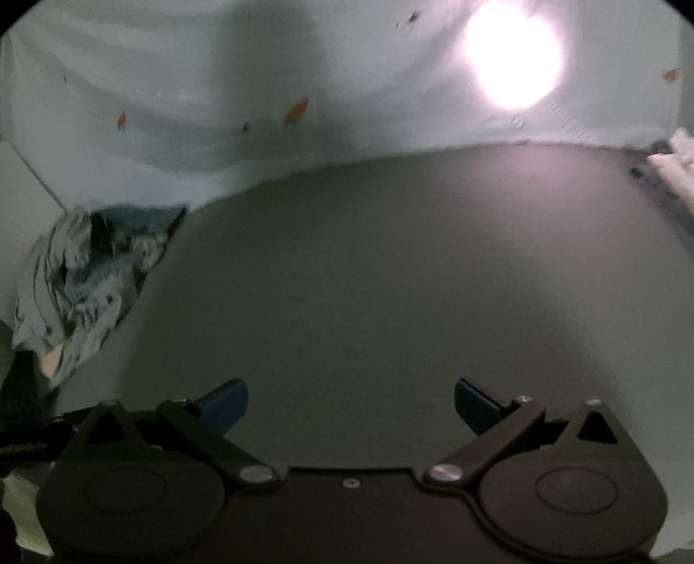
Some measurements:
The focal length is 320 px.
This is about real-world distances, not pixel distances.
- the point at (564, 342)–the point at (408, 201) distance: 322 millimetres.
- farther of the bright round glare and the point at (219, 404): The bright round glare.
